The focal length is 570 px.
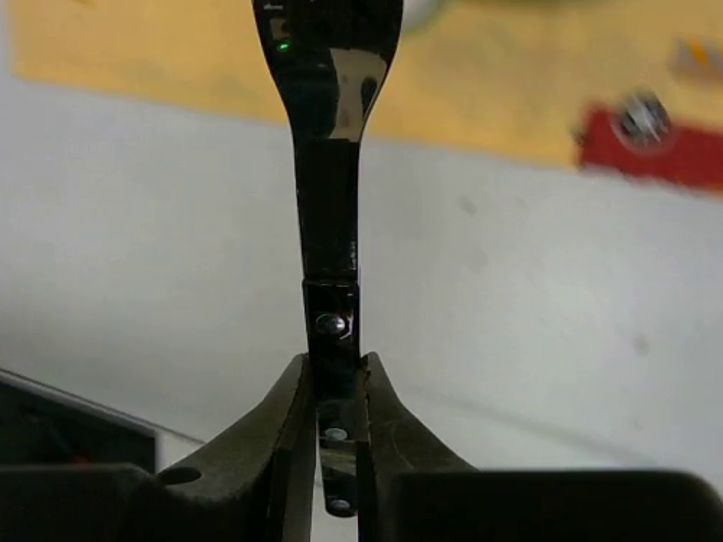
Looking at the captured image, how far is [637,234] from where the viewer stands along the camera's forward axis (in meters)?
0.261

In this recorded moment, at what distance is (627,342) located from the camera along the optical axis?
28.0 centimetres

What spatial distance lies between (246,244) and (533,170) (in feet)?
0.520

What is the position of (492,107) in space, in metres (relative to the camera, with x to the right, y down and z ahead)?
(0.059, -0.073, 0.258)

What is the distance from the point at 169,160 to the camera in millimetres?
316

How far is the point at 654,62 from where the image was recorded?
0.234 metres

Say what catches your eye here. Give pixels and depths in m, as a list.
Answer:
- dark-handled utensil (328, 188): 0.111 m

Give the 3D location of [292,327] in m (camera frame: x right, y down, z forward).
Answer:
(-0.041, 0.034, 0.334)

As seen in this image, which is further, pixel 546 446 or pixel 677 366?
pixel 546 446

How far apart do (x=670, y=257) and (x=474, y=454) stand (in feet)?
0.505

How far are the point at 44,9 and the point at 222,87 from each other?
0.357ft

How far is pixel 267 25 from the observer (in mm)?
99

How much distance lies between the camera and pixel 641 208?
0.256 m

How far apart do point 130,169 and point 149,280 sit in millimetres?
69

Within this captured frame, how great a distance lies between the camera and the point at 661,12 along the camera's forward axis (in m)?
0.227

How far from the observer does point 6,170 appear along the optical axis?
35.2 centimetres

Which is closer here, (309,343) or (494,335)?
(309,343)

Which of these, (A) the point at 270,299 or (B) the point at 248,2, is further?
(A) the point at 270,299
